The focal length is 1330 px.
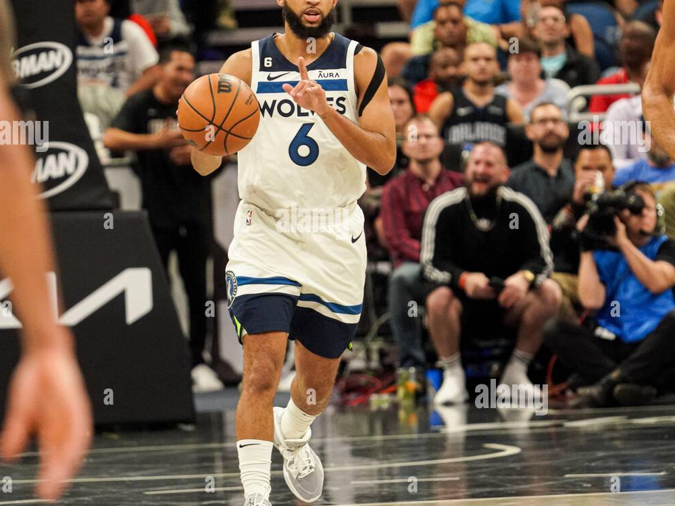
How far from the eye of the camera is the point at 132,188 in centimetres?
1129

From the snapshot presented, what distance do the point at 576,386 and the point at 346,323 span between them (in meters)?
4.81

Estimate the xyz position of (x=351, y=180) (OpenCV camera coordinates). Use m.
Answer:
(0.06, -0.33, 6.09)

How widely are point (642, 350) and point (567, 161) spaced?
82.7 inches

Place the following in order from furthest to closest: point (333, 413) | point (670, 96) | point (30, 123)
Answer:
point (333, 413) → point (30, 123) → point (670, 96)

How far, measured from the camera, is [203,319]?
37.1 feet

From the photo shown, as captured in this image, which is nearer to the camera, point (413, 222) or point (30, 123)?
point (30, 123)

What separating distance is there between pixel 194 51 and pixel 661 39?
31.7 feet

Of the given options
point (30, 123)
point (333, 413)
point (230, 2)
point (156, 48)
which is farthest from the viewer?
point (230, 2)

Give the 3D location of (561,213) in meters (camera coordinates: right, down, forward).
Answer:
(1.83, -0.33, 10.94)

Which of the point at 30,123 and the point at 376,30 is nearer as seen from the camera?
the point at 30,123

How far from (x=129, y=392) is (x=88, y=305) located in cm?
67

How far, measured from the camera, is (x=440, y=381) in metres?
11.0

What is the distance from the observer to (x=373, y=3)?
1634 cm

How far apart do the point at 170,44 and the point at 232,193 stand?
5.88 ft

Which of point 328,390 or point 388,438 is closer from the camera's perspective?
point 328,390

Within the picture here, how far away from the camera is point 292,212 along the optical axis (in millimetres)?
5935

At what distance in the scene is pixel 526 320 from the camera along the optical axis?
10514mm

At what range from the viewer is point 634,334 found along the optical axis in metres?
10.1

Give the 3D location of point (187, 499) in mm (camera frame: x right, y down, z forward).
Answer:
(-756, 1242, 6701)

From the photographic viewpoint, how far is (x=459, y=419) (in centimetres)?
967

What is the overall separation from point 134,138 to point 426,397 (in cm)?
320

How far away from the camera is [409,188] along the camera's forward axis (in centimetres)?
1108
